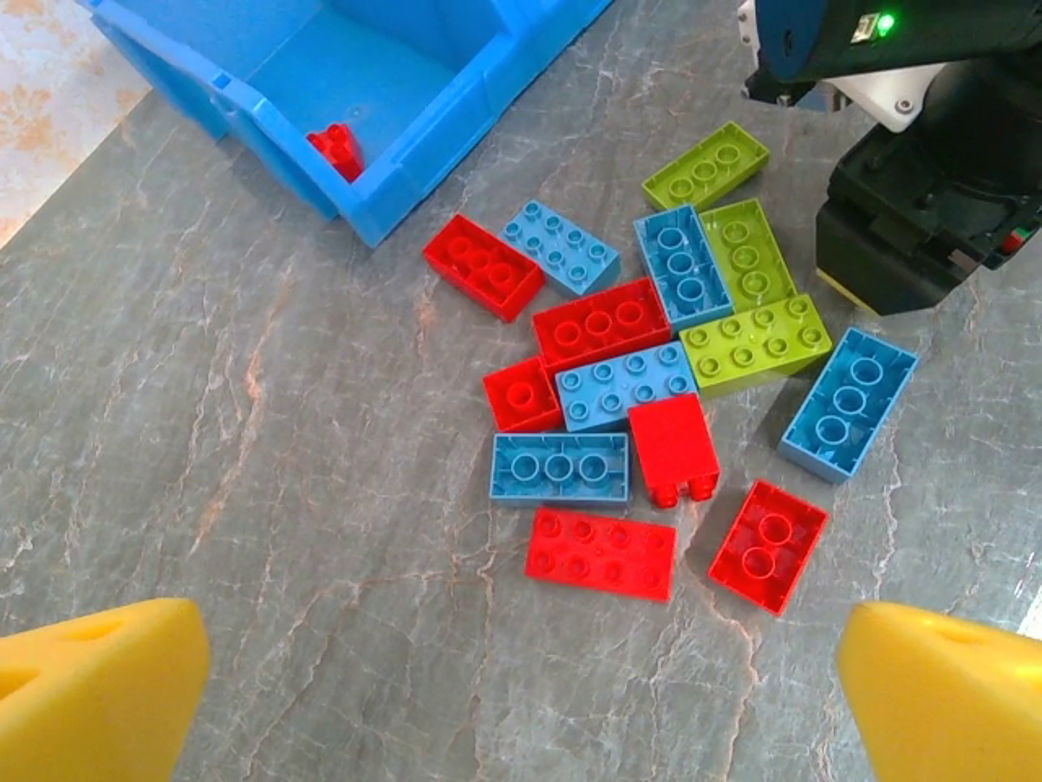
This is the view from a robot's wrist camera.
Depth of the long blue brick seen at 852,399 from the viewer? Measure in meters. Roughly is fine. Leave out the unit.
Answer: 0.28
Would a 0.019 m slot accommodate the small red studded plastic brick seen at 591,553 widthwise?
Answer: no
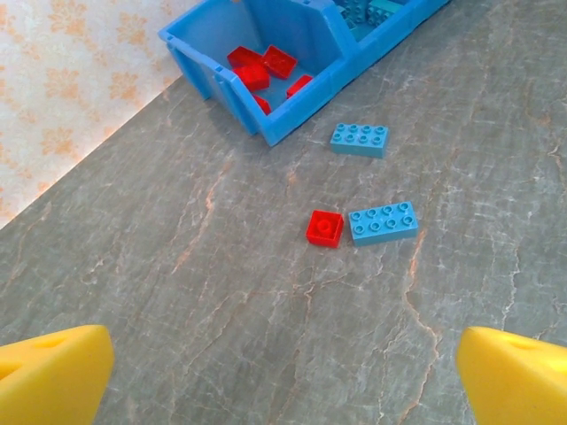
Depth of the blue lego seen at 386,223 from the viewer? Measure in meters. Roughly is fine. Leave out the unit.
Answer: 0.34
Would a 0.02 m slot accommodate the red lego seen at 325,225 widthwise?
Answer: no
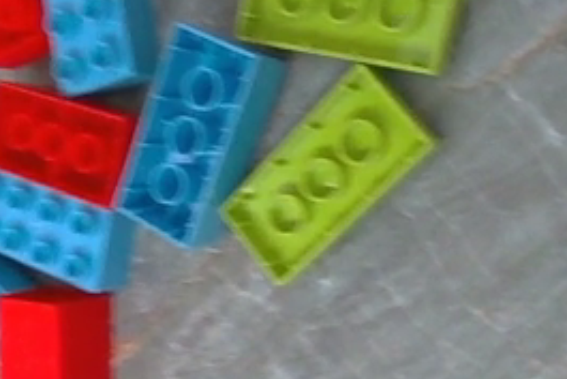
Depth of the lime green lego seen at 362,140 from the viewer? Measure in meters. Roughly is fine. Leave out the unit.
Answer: 0.24
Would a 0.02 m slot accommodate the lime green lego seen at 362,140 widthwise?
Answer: no
